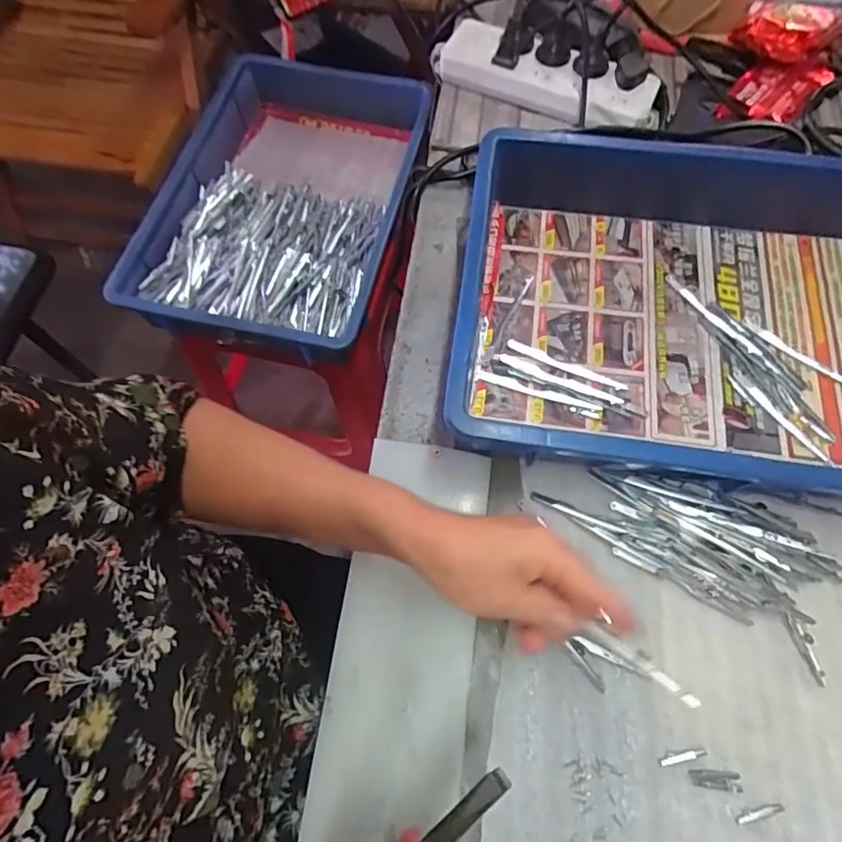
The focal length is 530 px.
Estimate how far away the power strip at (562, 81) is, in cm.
57.6
